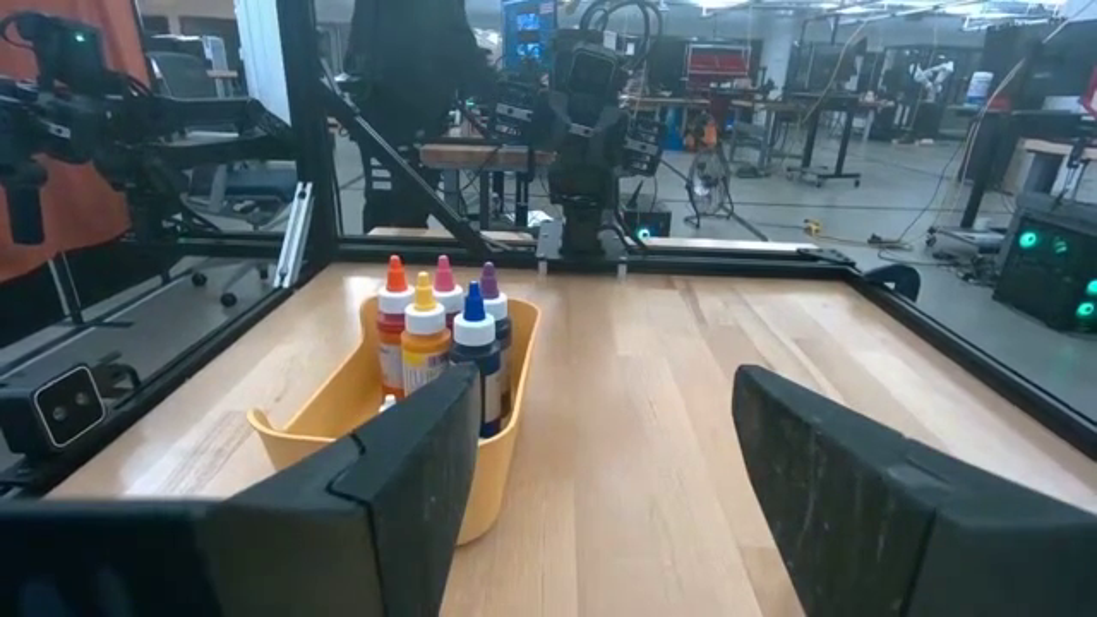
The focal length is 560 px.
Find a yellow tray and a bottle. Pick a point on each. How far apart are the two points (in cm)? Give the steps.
Yellow tray: at (340, 408), depth ≈ 38.7 cm
Bottle: at (473, 350), depth ≈ 36.3 cm
Offset in the image plane ≈ 10.5 cm
Depth offset = 38.7 − 36.3 = 2.4 cm
Distance = √(offset in the image plane² + depth offset²) = √(10.5² + 2.4²) = 10.8 cm
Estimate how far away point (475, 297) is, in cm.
36.2
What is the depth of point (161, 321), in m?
2.674
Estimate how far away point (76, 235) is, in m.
2.561
